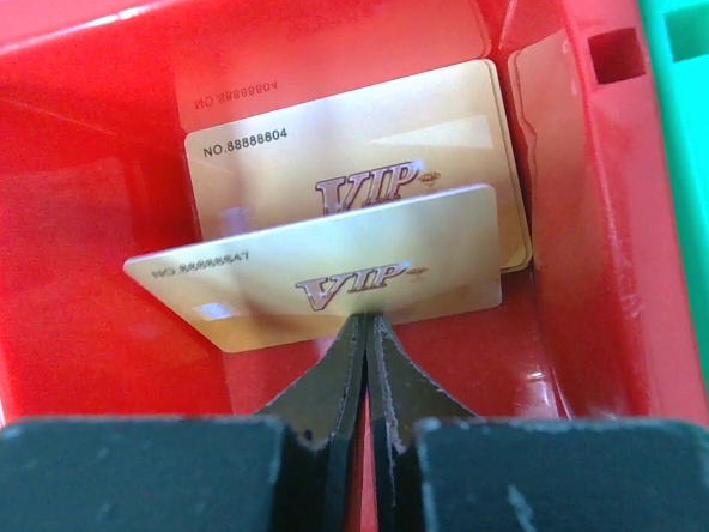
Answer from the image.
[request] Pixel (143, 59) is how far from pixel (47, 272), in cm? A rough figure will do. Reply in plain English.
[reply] ~5 centimetres
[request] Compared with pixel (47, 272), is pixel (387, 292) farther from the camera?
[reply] yes
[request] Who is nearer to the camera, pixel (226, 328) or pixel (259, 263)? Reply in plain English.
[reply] pixel (259, 263)
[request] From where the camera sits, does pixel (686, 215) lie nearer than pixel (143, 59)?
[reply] yes
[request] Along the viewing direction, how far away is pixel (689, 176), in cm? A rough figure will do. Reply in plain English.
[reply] Its depth is about 7 centimetres.
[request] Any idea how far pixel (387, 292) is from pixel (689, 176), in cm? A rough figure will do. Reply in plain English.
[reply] Roughly 8 centimetres in a straight line.
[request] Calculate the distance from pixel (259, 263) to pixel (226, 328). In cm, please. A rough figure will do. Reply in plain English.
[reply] Approximately 3 centimetres.
